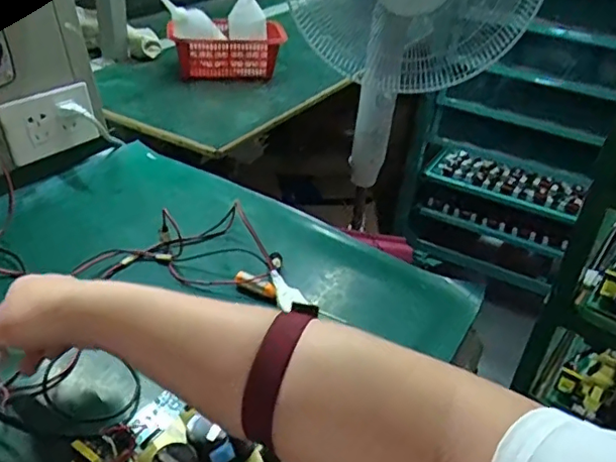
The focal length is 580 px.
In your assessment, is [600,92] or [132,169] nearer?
[132,169]

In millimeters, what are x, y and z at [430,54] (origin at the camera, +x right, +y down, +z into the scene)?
(287, -412, 1363)

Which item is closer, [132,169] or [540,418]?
[540,418]

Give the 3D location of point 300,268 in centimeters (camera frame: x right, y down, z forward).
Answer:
(-0.8, 4.1, 63.5)

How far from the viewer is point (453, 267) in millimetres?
1577

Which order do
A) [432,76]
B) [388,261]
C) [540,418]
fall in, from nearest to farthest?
[540,418] → [388,261] → [432,76]

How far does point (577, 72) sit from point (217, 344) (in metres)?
1.162

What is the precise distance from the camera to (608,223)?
0.718m

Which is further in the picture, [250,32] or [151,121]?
[250,32]

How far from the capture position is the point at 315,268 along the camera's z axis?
0.637 meters

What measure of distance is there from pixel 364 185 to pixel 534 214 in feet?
1.690

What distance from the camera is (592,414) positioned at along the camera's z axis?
64.1cm

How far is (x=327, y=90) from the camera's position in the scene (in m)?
1.001

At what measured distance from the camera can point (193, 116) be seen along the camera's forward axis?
97.1 centimetres

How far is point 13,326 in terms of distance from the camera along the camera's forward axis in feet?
1.219

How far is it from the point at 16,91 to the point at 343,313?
450 millimetres

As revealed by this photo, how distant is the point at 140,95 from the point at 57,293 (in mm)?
728

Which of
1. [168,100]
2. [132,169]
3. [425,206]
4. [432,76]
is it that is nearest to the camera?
[132,169]

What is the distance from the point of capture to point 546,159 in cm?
135.4

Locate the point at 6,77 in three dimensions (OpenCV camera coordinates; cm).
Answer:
(-34.1, -17.4, 65.3)

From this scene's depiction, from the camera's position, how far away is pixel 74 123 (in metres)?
0.728

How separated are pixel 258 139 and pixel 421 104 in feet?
2.058

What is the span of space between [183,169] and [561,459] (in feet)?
2.036
